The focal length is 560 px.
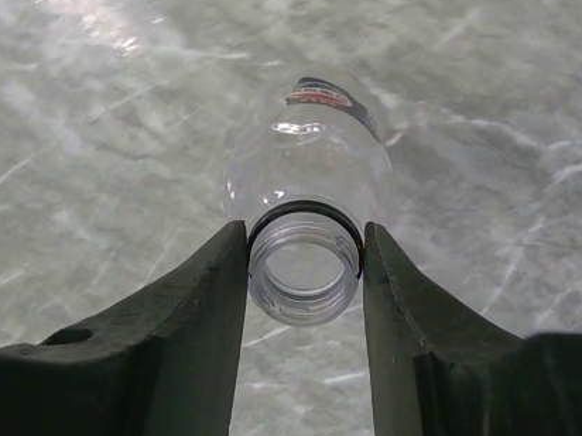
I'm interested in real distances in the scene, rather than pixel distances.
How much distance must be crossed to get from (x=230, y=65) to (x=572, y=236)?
200 millimetres

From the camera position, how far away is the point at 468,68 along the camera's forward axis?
25.9 cm

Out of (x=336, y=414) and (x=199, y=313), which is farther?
(x=336, y=414)

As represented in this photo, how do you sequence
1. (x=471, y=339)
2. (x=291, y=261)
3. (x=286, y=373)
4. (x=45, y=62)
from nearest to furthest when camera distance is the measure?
1. (x=471, y=339)
2. (x=291, y=261)
3. (x=45, y=62)
4. (x=286, y=373)

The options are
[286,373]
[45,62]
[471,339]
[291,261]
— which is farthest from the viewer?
[286,373]

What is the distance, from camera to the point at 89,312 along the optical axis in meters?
0.335

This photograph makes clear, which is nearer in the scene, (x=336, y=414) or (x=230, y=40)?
(x=230, y=40)

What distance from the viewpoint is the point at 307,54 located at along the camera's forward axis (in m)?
0.262

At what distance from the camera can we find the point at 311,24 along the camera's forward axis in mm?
256

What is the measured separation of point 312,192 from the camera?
0.512 ft

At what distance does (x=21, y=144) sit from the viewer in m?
0.294

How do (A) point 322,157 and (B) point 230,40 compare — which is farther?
(B) point 230,40

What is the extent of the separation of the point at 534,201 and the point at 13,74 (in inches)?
10.77

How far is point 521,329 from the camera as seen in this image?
31.7 centimetres

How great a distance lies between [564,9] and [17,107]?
27.3 centimetres

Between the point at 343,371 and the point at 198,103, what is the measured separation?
0.178 metres

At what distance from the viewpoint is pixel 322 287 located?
145 millimetres

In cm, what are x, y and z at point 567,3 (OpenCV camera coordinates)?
(12.8, -9.9, 24.2)

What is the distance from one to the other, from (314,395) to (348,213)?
22.1 cm

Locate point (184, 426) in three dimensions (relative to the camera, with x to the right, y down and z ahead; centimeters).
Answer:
(-1.6, 3.1, 8.8)

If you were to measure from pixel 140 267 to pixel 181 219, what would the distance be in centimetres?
3.9

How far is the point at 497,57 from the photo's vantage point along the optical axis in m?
0.255

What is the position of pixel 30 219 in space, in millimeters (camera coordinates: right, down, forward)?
(-142, 0, 312)
